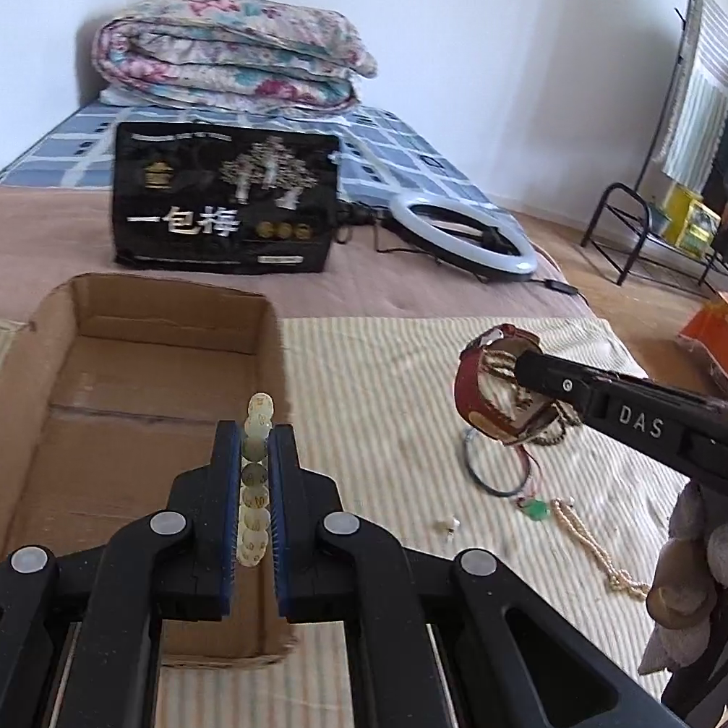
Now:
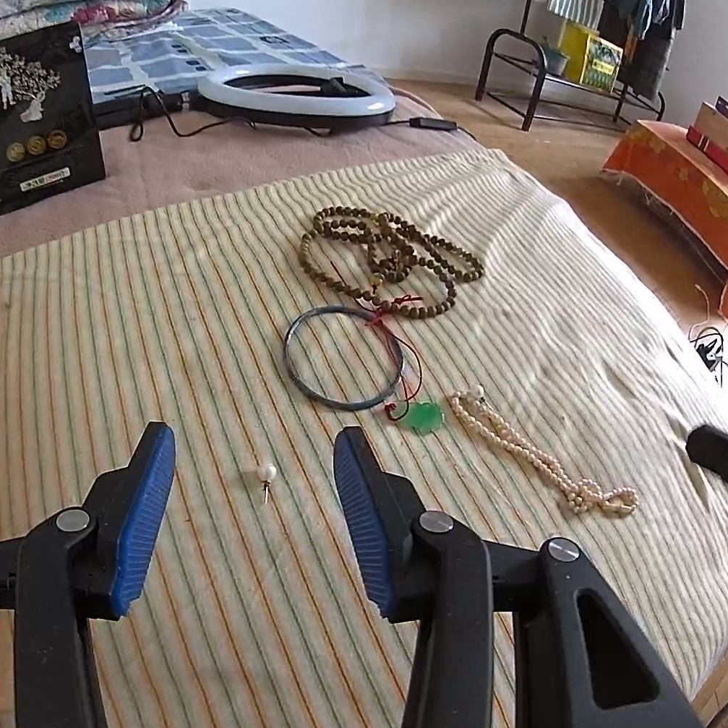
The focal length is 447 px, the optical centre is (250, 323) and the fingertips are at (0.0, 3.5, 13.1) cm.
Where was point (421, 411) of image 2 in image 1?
[536, 506]
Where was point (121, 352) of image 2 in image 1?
[358, 425]
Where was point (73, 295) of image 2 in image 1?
[317, 370]
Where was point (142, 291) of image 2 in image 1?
[369, 382]
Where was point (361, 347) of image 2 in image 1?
[507, 457]
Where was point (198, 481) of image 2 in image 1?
[410, 522]
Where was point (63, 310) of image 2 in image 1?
[310, 380]
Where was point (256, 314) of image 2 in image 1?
[446, 418]
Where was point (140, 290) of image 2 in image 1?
[368, 380]
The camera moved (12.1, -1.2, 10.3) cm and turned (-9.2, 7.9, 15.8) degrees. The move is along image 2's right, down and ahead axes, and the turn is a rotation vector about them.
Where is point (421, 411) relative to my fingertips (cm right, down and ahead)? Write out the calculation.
Match in image 1: (536, 506)
Lens distortion: too large to triangulate
Depth ≈ 22.4 cm
Right of the camera ≈ 9.2 cm
Down from the camera ≈ 4.8 cm
Offset = (right, down, depth) - fingertips = (9.2, 4.8, 22.4) - (0.0, 3.5, 13.1) = (9.2, 1.3, 9.3) cm
Between the fingers? no
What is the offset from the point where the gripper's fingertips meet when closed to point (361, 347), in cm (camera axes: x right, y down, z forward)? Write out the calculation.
Match in image 1: (507, 457)
Lens distortion: too large to triangulate
Depth ≈ 25.1 cm
Right of the camera ≈ 6.4 cm
Down from the camera ≈ 1.4 cm
Offset = (right, down, depth) - fingertips = (6.4, 1.4, 25.1) - (0.0, 3.5, 13.1) = (6.4, -2.1, 12.0) cm
Between the fingers? no
